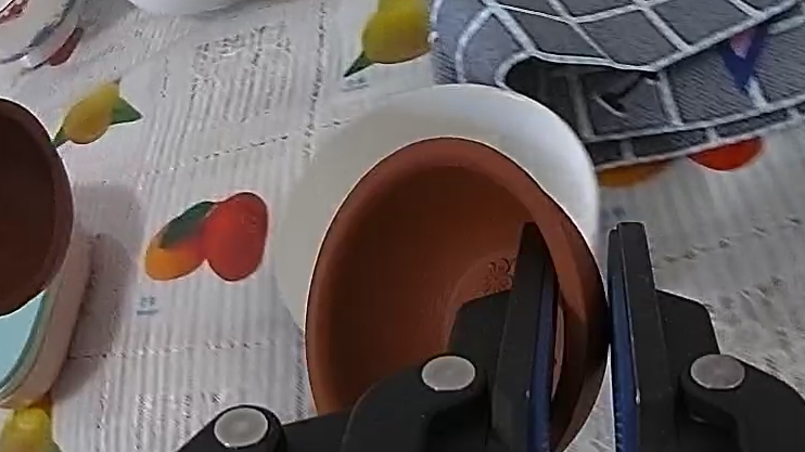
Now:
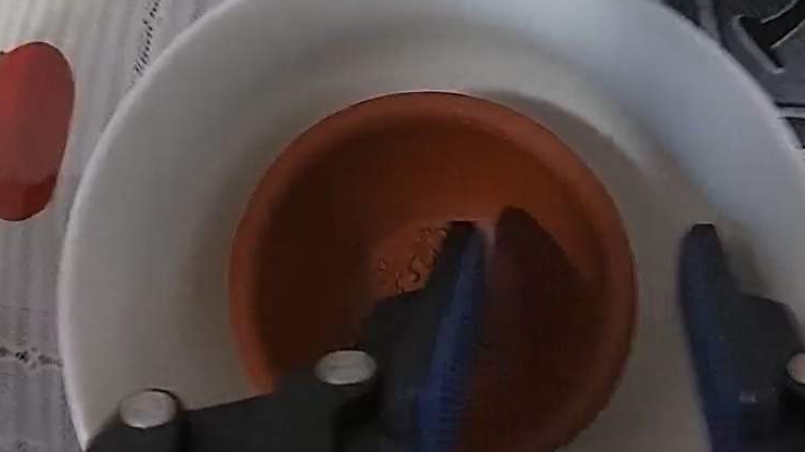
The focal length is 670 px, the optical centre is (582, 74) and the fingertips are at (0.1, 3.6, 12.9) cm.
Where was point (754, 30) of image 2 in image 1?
[608, 97]
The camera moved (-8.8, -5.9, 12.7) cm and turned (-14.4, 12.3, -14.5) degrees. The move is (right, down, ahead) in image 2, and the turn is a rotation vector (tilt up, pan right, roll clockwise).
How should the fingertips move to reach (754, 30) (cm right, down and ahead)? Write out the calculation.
Same point in image 1: (608, 97)
Lens distortion: small
Corrected for the turn = (608, 97) rotated by (14.4, -12.3, 14.5) degrees = (478, -86)
Parallax in x = 478 - 754 = -276 px
Pixels from centre = 478 - 582 = -104 px
Depth = (focal length * move right - pixels from centre * move ahead) / parallax = (670 * (-8.8) - (-104) * 12.7) / (-276) = (-5896 - (-1320.8)) / (-276) = -4575.2 / (-276) = 16.6 cm
Right of the camera = (x - centre x) * depth / focal length = (754 - 582) * 16.6 / 670 = 4.3 cm
Down from the camera = (y - centre y) * depth / focal length = (30 - 74) * 16.6 / 670 = -1.1 cm
Offset = (right, down, depth) - fingertips = (4.3, -1.1, 16.6) - (0.1, 3.6, 12.9) = (4.2, -4.7, 3.7) cm
Between the fingers? no
